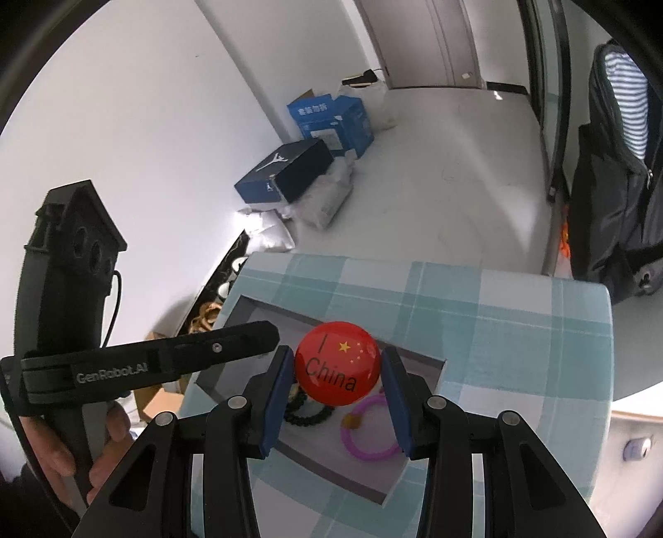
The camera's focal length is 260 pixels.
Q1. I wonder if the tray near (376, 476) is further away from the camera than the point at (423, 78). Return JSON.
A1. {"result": false}

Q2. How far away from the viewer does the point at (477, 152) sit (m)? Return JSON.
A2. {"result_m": 0.931}

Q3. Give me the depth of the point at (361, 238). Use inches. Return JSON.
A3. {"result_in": 34.5}

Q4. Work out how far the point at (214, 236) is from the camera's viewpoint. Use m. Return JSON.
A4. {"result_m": 0.935}

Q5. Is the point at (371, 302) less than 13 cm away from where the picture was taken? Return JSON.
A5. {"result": false}

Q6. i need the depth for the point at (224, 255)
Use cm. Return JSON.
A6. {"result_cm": 99.5}

